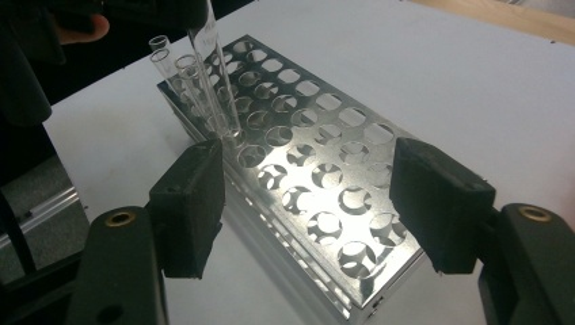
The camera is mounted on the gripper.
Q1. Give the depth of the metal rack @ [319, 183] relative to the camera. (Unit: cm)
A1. approximately 17.5 centimeters

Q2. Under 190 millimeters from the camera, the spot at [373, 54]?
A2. no

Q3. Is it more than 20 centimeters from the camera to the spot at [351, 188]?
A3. no

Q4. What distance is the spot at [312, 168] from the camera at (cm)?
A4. approximately 18.2 centimeters

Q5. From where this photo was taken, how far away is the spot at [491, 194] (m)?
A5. approximately 0.069 meters

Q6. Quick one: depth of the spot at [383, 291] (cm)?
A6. approximately 14.4 centimeters

